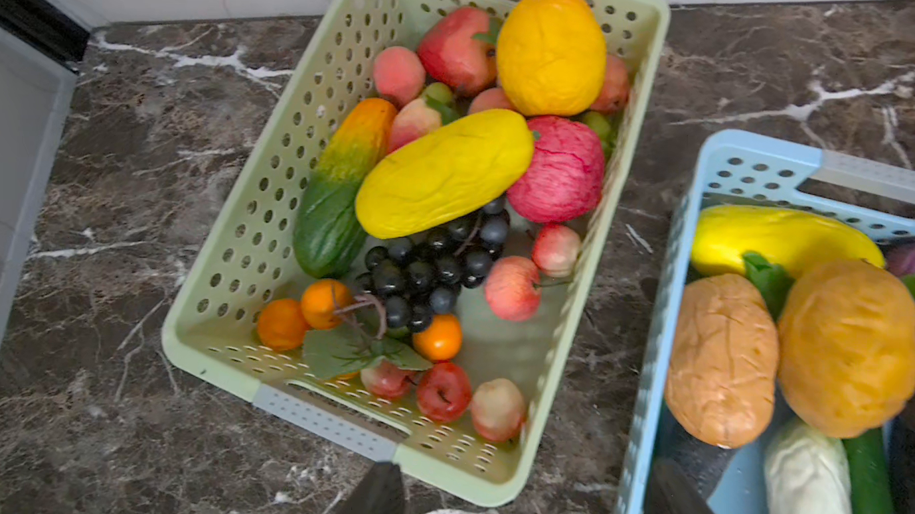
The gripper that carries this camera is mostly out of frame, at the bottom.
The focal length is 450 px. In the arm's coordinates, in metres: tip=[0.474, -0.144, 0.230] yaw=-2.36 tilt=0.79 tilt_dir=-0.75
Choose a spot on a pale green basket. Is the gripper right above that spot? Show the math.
Pale green basket: pixel (248, 253)
Going straight down, the gripper lands at: (528, 438)
Gap right in the picture ≈ -0.175 m
Gap up in the picture ≈ 0.099 m
Picture right, in the arm's axes = (cos(yaw), sin(yaw)) = (cos(-2.36), sin(-2.36)) = (-0.710, -0.704)
Picture up, in the arm's axes = (-sin(yaw), cos(yaw)) = (0.704, -0.710)
Move = gap right × picture right + gap up × picture up = -0.175 × (-0.710, -0.704) + 0.099 × (0.704, -0.710) = (0.194, 0.053) m
Target = tip + move = (0.474, -0.144) + (0.194, 0.053) = (0.668, -0.091) m
Length of the move = √(0.194² + 0.053²) = 0.201 m
Lined up (within 0.02 m)? 0.201 ≥ 0.02, so no
